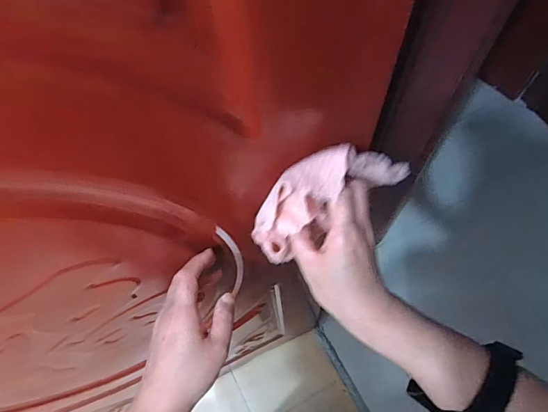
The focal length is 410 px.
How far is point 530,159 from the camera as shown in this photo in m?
1.68

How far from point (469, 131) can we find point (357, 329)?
1.73 m

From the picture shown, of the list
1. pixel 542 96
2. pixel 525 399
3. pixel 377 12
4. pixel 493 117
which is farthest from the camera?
pixel 493 117

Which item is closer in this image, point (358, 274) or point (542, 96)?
point (358, 274)

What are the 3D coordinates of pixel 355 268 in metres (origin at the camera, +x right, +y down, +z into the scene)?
(0.065, 0.050, 0.326)

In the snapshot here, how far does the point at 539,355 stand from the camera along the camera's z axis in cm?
167.1

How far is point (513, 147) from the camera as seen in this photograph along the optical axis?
5.601 ft

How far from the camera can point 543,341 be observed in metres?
1.66

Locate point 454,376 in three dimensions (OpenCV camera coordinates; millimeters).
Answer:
(140, 132, 317)

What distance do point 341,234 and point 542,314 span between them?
180.1 cm

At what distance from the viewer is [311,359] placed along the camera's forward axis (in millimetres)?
1342

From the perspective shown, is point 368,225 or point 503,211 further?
point 503,211

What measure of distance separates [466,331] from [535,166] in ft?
2.60

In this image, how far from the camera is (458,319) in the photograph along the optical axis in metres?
1.90

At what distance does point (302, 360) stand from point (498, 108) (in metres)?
1.28

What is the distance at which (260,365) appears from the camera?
131.5cm

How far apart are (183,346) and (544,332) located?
183.7 cm

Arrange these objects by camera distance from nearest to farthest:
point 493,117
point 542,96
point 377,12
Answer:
point 377,12 → point 542,96 → point 493,117

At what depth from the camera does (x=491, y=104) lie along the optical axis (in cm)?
168.9

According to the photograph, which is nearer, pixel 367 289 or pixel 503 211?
pixel 367 289

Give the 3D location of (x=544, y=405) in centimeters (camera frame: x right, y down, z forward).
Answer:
(20.4, 15.1, 30.8)

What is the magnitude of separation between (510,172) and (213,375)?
1.81 metres

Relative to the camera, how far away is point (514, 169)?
5.744ft
